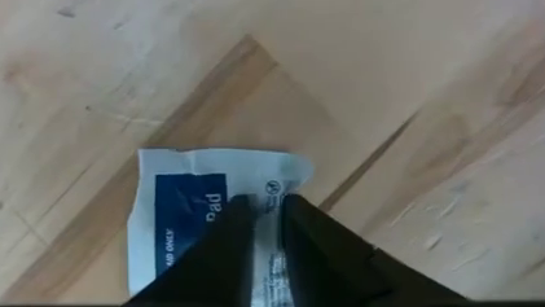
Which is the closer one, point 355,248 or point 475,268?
point 355,248

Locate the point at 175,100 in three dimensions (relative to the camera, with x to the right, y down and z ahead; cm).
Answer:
(-2.0, -1.1, 8.5)

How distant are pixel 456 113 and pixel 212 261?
58mm

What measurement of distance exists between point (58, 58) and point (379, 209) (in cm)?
7.5

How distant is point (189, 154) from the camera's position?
88 millimetres

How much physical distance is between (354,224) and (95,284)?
6.1cm

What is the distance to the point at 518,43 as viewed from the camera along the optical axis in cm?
8.7

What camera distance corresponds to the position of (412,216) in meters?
0.095

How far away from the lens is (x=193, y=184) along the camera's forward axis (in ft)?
0.301

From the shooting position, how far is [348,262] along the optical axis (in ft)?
0.243

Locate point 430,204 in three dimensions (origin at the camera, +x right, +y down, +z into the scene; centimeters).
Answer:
(3.4, 1.1, 9.5)

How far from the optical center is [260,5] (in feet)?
0.267

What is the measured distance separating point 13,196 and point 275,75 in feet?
0.207

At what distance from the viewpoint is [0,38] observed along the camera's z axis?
0.079m

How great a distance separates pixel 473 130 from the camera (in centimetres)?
9.1
